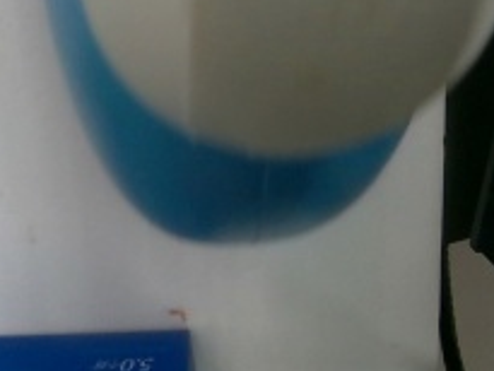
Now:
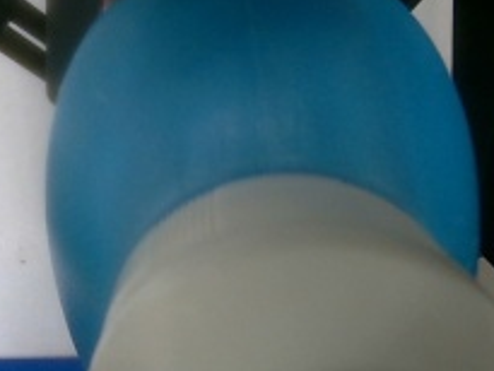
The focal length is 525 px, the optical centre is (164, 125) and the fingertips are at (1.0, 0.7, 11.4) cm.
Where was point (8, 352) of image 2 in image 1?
[18, 330]
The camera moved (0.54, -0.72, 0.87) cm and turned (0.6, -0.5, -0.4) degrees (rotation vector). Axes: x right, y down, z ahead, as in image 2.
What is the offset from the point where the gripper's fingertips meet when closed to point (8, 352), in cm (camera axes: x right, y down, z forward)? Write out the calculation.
In image 1: (18, 330)
Lens distortion: small, but the parallax is too slight for a reliable depth
Depth ≈ 30.3 cm
Right of the camera = (x − centre x) × depth ÷ focal length = (8 − 164) × 30.3 ÷ 525 = -9.0 cm
Down from the camera = (y − centre y) × depth ÷ focal length = (352 − 125) × 30.3 ÷ 525 = 13.1 cm
From the fingertips = (right, down, depth) − fingertips = (-9.0, 13.1, 30.3) − (1.0, 0.7, 11.4) = (-10.0, 12.4, 18.9) cm
Would the fingertips close on that exact spot? no
